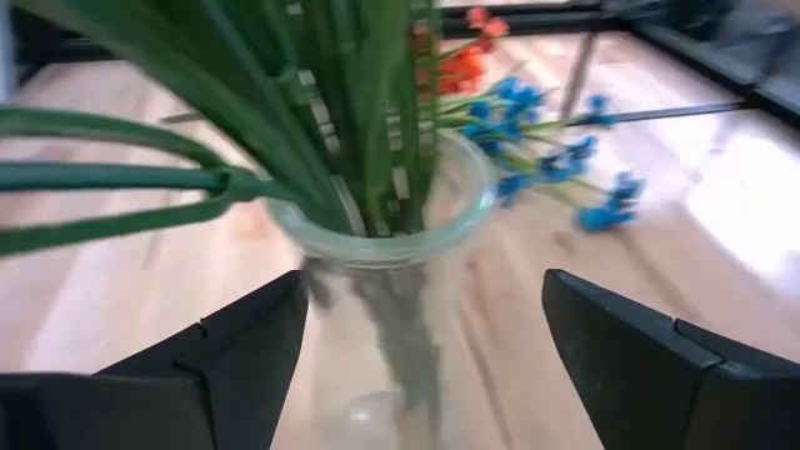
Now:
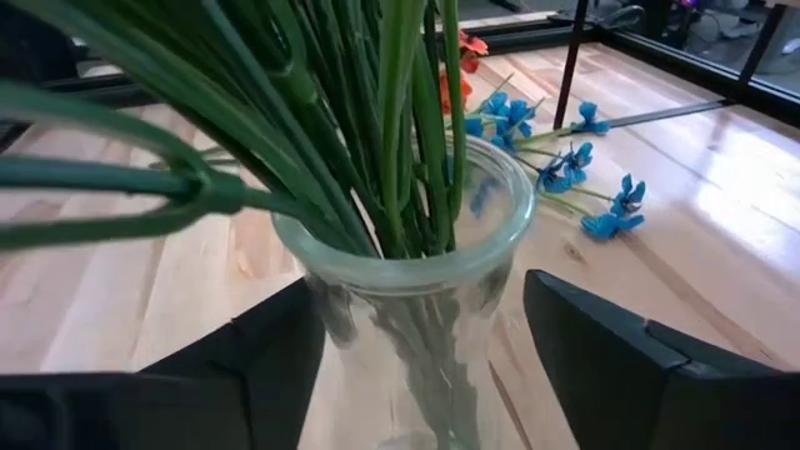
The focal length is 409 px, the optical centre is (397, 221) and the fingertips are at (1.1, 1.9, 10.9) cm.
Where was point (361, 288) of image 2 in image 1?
[341, 261]
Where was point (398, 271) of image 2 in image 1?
[372, 248]
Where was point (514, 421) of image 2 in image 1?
[482, 385]
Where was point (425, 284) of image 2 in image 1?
[396, 259]
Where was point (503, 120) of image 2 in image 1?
[513, 104]
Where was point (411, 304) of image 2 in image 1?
[384, 276]
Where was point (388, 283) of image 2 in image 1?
[363, 257]
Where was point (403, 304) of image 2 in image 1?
[376, 276]
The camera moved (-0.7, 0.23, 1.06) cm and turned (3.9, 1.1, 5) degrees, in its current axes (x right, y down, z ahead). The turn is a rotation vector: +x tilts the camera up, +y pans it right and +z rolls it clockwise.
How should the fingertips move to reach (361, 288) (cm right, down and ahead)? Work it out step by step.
In image 1: (341, 261)
Lens distortion: small
Without the rotation = (341, 261) rotated by (-3.9, -1.1, -5) degrees = (337, 295)
Shift in x = 337 − 361 = -24 px
Pixels from centre = 337 − 397 = -60 px
Depth = (focal length × move right − pixels from centre × move ahead) ÷ shift = (409 × (-0.7) − (-60) × 1.06) ÷ (-24) = (-286.3 − (-63.6)) ÷ (-24) = -222.7 ÷ (-24) = 9.3 cm
Right of the camera = (x − centre x) × depth ÷ focal length = (361 − 397) × 9.3 ÷ 409 = -0.8 cm
Down from the camera = (y − centre y) × depth ÷ focal length = (288 − 221) × 9.3 ÷ 409 = 1.5 cm
Offset = (right, down, depth) − fingertips = (-0.8, 1.5, 9.3) − (1.1, 1.9, 10.9) = (-1.9, -0.4, -1.6) cm
If I closed now, would that point be between the fingertips? yes
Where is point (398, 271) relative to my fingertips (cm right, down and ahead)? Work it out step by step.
In image 1: (372, 248)
Lens distortion: small
Without the rotation = (372, 248) rotated by (-3.9, -1.1, -5) degrees = (368, 279)
Shift in x = 368 − 398 = -30 px
Pixels from centre = 368 − 397 = -29 px
Depth = (focal length × move right − pixels from centre × move ahead) ÷ shift = (409 × (-0.7) − (-29) × 1.06) ÷ (-30) = (-286.3 − (-30.74)) ÷ (-30) = -255.56 ÷ (-30) = 8.5 cm
Right of the camera = (x − centre x) × depth ÷ focal length = (398 − 397) × 8.5 ÷ 409 = 0.0 cm
Down from the camera = (y − centre y) × depth ÷ focal length = (271 − 221) × 8.5 ÷ 409 = 1.0 cm
Offset = (right, down, depth) − fingertips = (0.0, 1.0, 8.5) − (1.1, 1.9, 10.9) = (-1.1, -0.9, -2.4) cm
If I closed now, would that point be between the fingertips? maybe
